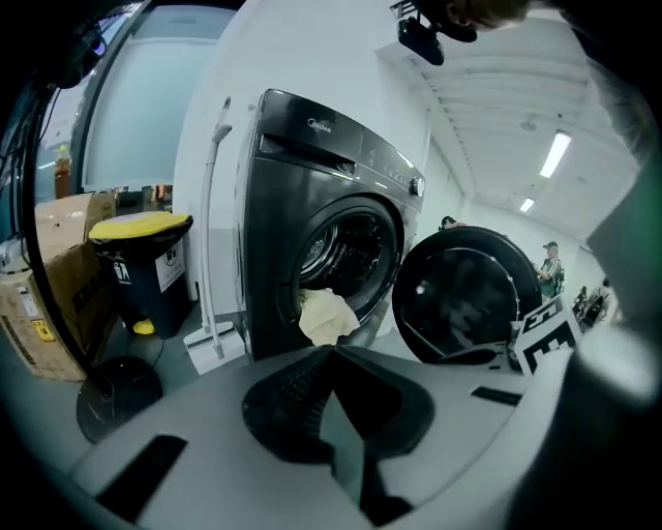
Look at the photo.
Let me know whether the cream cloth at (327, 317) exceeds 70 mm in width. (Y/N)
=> Y
